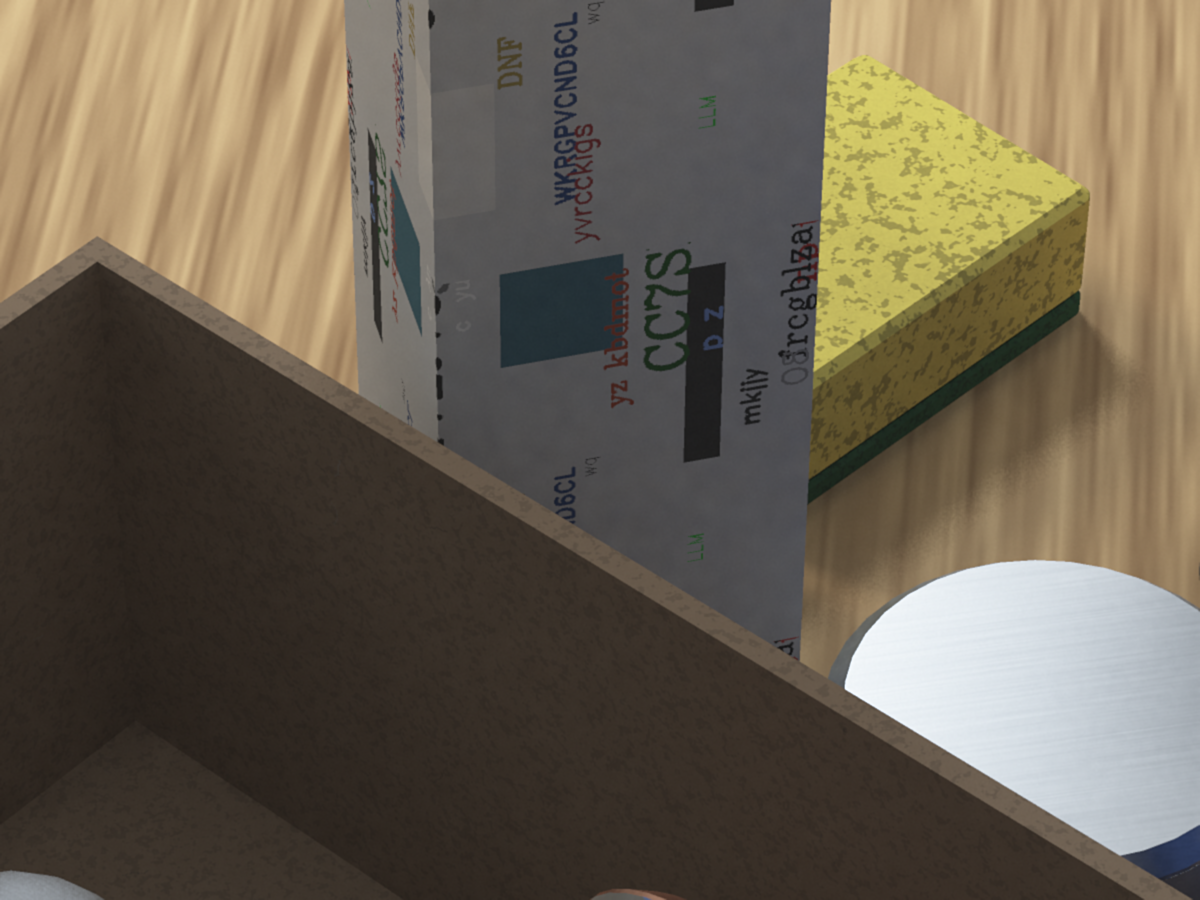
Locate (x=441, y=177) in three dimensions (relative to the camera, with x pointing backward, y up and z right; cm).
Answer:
(-82.4, 4.5, -2.6)

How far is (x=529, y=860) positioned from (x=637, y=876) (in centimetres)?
2.9

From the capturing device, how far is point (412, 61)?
32.41 inches

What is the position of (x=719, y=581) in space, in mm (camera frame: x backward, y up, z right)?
(-907, -24, 22)

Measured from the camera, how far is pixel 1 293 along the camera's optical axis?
1.05 meters

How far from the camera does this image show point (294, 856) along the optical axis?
0.93 meters

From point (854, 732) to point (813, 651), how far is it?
17.9 cm

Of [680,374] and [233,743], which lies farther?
[233,743]

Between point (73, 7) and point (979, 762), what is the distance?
328mm

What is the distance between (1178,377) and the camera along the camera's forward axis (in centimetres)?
103.5

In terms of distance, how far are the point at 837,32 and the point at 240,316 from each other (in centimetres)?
16.2

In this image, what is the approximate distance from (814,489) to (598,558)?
0.19m

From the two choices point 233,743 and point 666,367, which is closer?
point 666,367

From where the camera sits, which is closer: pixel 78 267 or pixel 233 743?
pixel 78 267

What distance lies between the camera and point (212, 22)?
1.12 metres

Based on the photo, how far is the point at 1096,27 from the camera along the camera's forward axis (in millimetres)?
1120

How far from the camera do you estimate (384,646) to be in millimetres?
880

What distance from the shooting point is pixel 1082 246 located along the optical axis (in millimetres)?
1034

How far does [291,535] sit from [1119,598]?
16.3 cm

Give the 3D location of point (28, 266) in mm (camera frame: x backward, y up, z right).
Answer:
(-1058, 39, -122)

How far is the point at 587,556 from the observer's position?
0.82 meters
